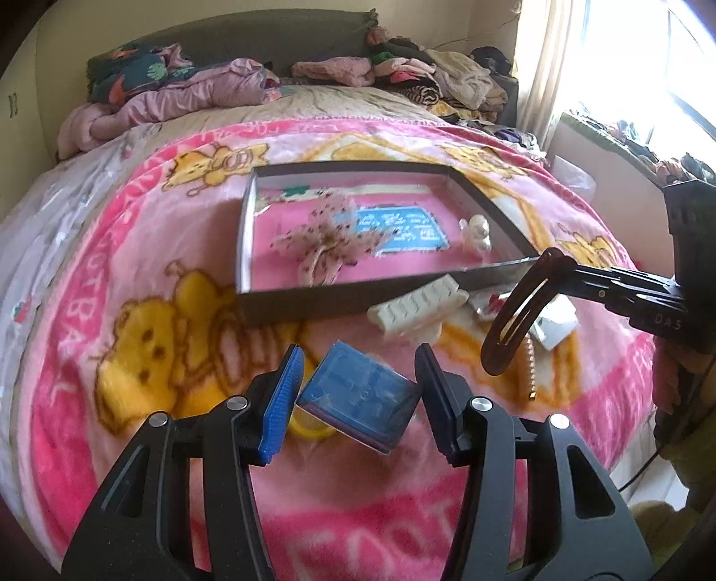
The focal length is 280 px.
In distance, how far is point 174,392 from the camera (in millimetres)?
156

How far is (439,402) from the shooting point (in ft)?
0.28

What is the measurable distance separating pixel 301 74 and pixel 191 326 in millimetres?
1795

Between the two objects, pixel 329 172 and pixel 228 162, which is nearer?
pixel 329 172

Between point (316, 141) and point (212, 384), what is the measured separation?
50.6 cm

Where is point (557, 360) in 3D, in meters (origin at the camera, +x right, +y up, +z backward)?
(0.200, -0.075, -0.215)

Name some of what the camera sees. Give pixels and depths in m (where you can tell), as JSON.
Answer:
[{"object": "blue card", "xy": [403, 228], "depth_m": 0.311}, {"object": "tray", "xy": [313, 309], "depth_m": 0.212}, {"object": "small see-through blue box", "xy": [363, 402]}, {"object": "pearl strand", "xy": [530, 371]}, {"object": "white comb clip", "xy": [416, 309], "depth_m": 0.198}, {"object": "white card", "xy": [555, 326], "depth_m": 0.228}]

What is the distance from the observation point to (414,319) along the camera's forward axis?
0.638 feet

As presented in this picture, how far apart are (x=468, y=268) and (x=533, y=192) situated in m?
0.41

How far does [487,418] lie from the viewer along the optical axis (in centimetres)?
6.8

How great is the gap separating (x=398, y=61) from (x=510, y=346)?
5.696ft

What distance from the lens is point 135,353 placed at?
0.17 metres

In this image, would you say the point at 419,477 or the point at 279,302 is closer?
the point at 419,477

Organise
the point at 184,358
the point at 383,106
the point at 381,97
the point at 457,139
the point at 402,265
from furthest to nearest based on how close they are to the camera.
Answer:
the point at 381,97, the point at 383,106, the point at 457,139, the point at 402,265, the point at 184,358

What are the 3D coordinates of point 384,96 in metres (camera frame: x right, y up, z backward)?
(0.129, 0.914, -1.103)

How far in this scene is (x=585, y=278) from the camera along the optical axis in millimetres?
139

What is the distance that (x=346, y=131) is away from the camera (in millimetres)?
592

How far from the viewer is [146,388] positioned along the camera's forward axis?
152mm
